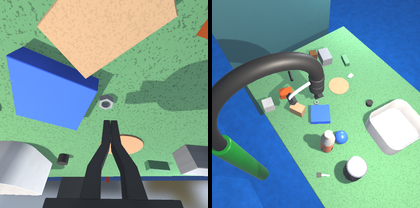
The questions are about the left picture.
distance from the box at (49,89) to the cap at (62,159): 25.1cm
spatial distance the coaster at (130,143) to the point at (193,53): 19.8cm
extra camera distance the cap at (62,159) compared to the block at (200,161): 7.0cm
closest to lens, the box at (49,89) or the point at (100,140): the box at (49,89)
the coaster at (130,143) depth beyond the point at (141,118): 5.7cm
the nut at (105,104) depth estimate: 15.9cm
